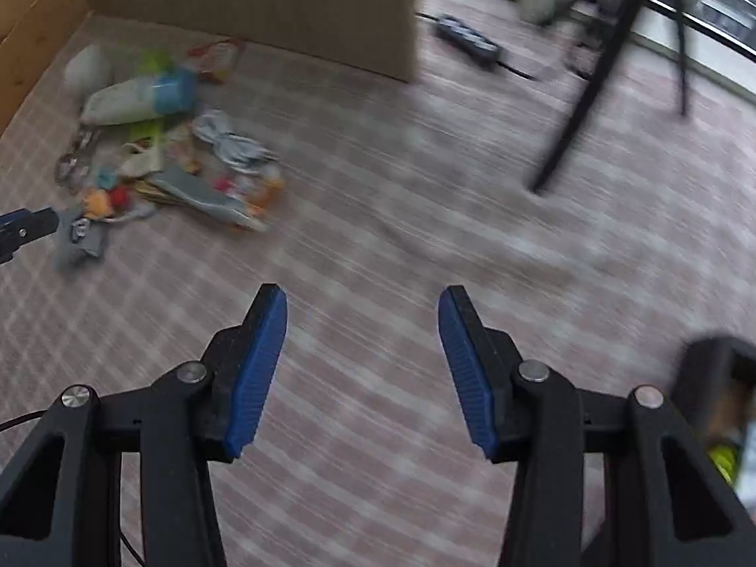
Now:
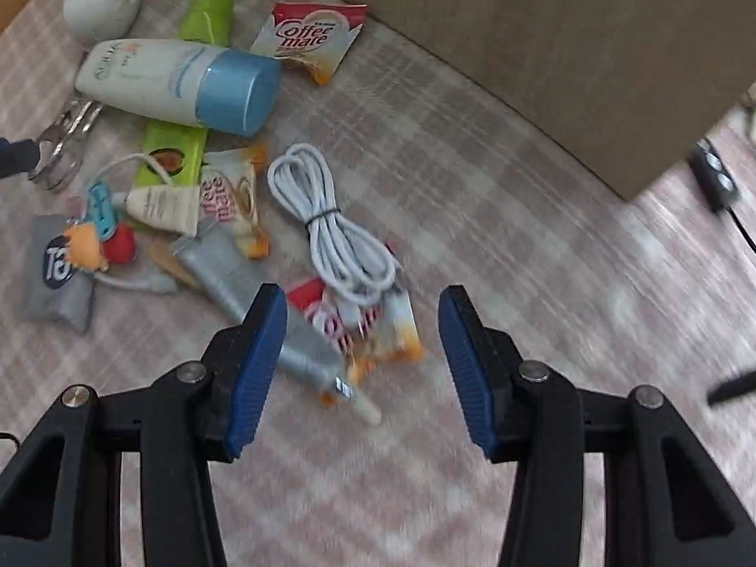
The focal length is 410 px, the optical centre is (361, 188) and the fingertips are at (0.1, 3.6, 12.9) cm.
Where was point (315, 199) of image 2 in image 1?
[219, 131]
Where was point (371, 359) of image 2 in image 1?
[258, 201]
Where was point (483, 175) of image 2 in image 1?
[314, 96]
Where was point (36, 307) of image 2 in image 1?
[67, 256]
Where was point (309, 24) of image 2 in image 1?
[211, 54]
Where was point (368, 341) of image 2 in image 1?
[256, 191]
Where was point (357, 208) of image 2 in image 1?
[246, 134]
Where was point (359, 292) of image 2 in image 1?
[249, 167]
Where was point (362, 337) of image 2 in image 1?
[251, 190]
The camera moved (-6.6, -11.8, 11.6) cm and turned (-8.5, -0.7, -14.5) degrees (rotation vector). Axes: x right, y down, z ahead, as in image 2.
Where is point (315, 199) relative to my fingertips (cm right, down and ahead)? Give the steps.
In image 1: (219, 131)
Lens distortion: small
Corrected for the turn = (219, 131) rotated by (8.5, 0.7, 14.5) degrees = (246, 33)
Parallax in y = 33 - 199 = -166 px
Pixels from centre = 33 - 188 = -155 px
Depth = (focal length * move down - pixels from centre * move ahead) / parallax = (410 * (-11.8) - (-155) * 11.6) / (-166) = (-4838 - (-1798)) / (-166) = -3040 / (-166) = 18.3 cm
Right of the camera = (x - centre x) * depth / focal length = (315 - 361) * 18.3 / 410 = -2.1 cm
Down from the camera = (y - centre y) * depth / focal length = (199 - 188) * 18.3 / 410 = 0.5 cm
Offset = (right, down, depth) - fingertips = (-2.1, 0.5, 18.3) - (0.1, 3.6, 12.9) = (-2.2, -3.1, 5.4) cm
Between the fingers? no
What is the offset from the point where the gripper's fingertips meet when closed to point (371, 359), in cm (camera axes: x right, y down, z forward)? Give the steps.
In image 1: (258, 201)
Lens distortion: small
Corrected for the turn = (258, 201) rotated by (8.5, 0.7, 14.5) degrees = (270, 115)
Parallax in y = 115 - 359 = -244 px
Pixels from centre = 115 - 188 = -73 px
Depth = (focal length * move down - pixels from centre * move ahead) / parallax = (410 * (-11.8) - (-73) * 11.6) / (-244) = (-4838 - (-846.8)) / (-244) = -3991.2 / (-244) = 16.4 cm
Right of the camera ~ 0.4 cm
Down from the camera ~ 7.3 cm
Offset = (right, down, depth) - fingertips = (0.4, 7.3, 16.4) - (0.1, 3.6, 12.9) = (0.3, 3.7, 3.5) cm
Between the fingers? no
